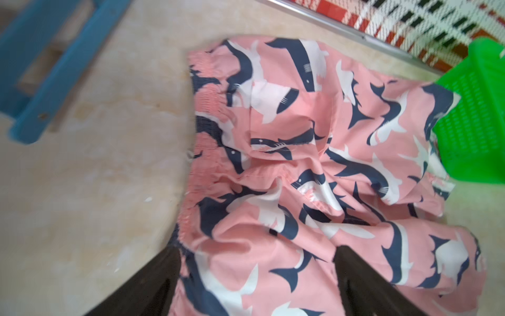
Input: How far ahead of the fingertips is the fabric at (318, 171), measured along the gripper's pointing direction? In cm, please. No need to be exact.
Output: 12
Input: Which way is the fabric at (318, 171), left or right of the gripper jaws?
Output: right
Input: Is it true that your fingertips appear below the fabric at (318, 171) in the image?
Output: yes
